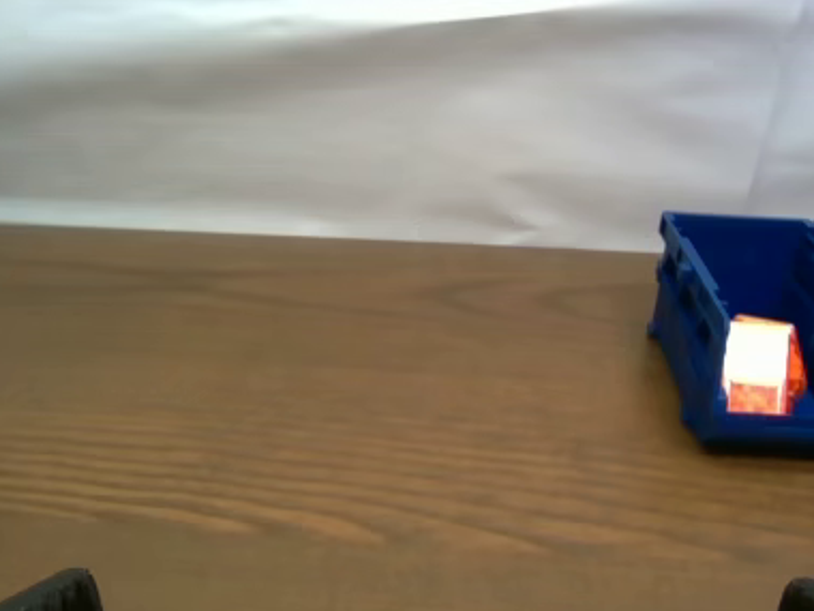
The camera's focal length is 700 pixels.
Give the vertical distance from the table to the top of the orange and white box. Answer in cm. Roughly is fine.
approx. 6 cm
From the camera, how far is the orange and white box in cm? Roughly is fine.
approx. 37 cm
